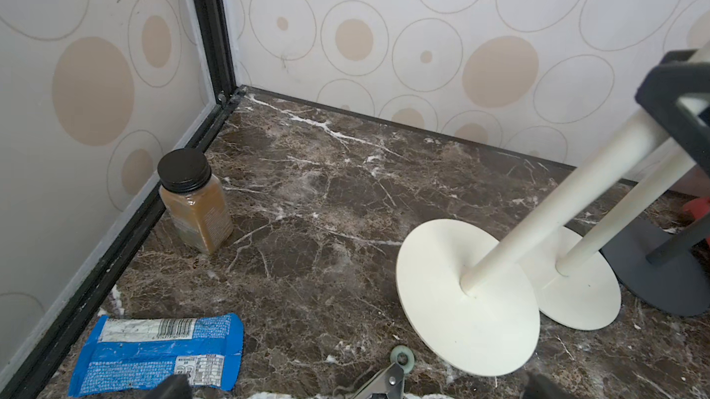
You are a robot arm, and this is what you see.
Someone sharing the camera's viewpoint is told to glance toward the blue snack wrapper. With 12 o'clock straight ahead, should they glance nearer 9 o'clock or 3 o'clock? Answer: 9 o'clock
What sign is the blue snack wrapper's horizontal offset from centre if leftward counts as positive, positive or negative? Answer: positive
